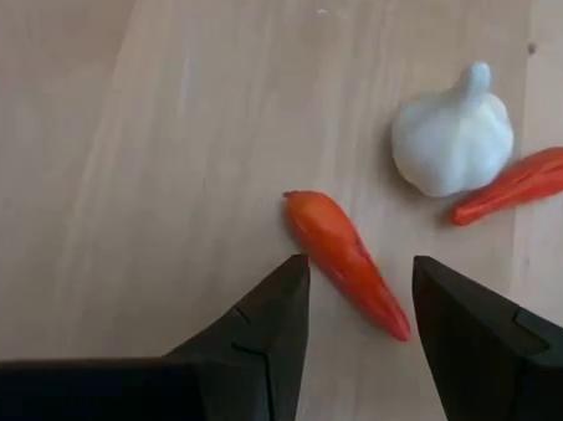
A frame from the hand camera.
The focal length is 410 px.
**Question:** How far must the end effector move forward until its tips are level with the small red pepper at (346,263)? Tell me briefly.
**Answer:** Estimated 0.8 cm.

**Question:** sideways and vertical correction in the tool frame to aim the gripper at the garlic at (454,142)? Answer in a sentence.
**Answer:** Go 2.6 cm to the right and 3.2 cm up.

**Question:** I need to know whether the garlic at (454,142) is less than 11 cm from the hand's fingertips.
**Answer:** yes

